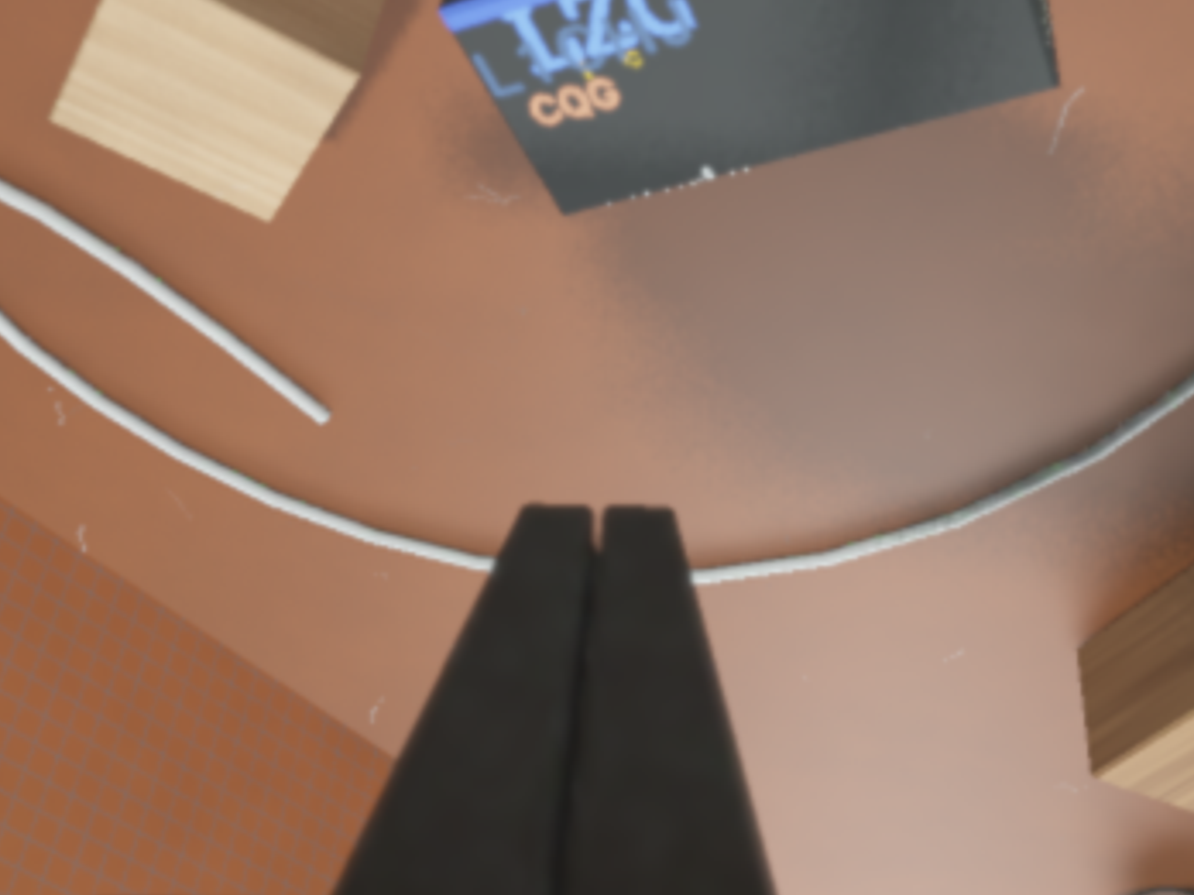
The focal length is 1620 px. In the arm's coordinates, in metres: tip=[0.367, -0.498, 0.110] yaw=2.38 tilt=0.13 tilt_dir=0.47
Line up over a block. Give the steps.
Block: pixel (231, 25)
Spot straight below the gripper: (657, 74)
Offset right in the image ≈ -0.058 m
Offset up in the image ≈ -0.011 m (as if seen from straight overhead; perspective puts the point's pixel above the landing spot)
Image right, in the arm's axes = (cos(yaw), sin(yaw)) = (cos(2.38), sin(2.38)) = (-0.724, 0.690)
Image up, in the arm's axes = (-sin(yaw), cos(yaw)) = (-0.690, -0.724)
Move = offset right × image right + offset up × image up = -0.058 × (-0.724, 0.690) + (-0.011) × (-0.690, -0.724) = (0.050, -0.032) m
New position = tip + move = (0.367, -0.498) + (0.050, -0.032) = (0.417, -0.530) m
Distance to move = √(0.050² + (-0.032)²) = 0.059 m
Lined up to begin with (within 0.02 m)? 0.059 ≥ 0.02, so no
